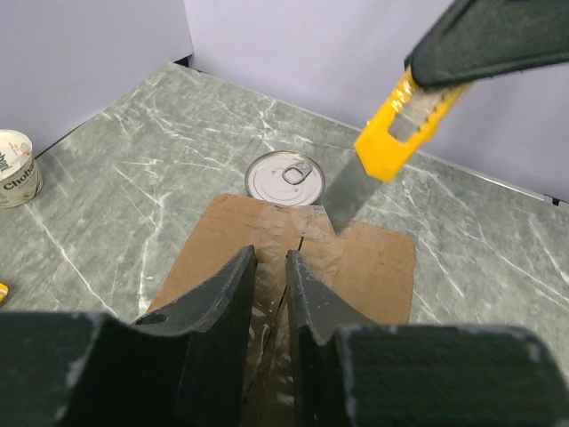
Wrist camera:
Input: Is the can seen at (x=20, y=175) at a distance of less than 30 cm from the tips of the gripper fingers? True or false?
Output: false
